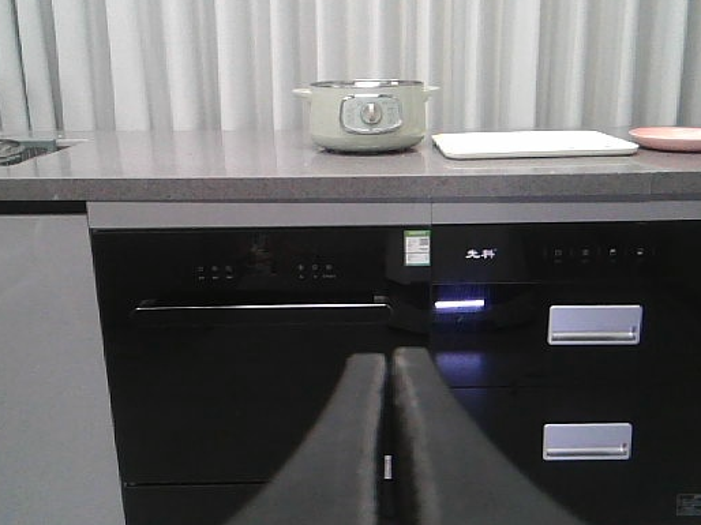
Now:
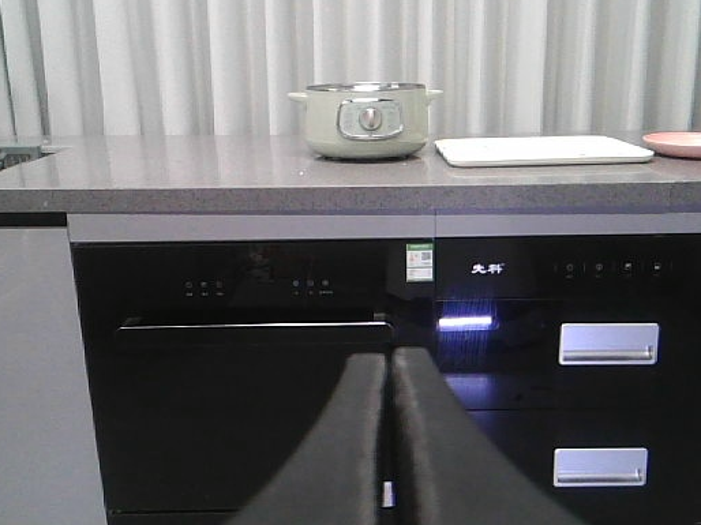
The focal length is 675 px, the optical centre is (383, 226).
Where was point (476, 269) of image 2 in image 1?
[470, 254]
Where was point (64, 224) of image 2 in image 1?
[84, 211]
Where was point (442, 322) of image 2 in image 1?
[438, 304]
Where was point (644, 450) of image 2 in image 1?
[629, 425]
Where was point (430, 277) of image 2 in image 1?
[427, 262]
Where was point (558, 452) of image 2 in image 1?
[547, 427]
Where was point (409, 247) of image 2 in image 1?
[407, 233]
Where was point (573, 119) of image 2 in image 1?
[565, 114]
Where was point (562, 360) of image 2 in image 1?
[551, 340]
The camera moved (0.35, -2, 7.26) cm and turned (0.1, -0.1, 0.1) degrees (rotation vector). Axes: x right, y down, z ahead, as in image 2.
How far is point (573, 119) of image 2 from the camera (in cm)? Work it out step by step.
Same point in image 1: (565, 114)
Lens distortion: small
Corrected for the turn = (565, 114) rotated by (-0.1, 0.1, -0.1) degrees = (566, 115)
Parallax in x = 566 - 573 = -7 px, too small to triangulate
Estimated depth: about 168.5 cm
